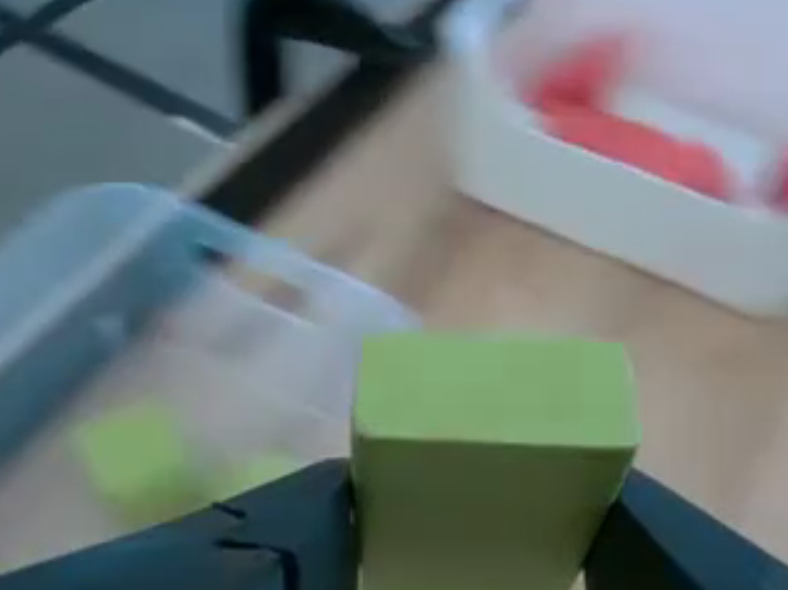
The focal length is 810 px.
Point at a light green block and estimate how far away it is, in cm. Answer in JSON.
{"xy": [489, 438], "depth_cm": 8.3}
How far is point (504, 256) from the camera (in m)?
0.379
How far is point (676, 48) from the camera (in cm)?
41.9
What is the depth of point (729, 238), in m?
0.344
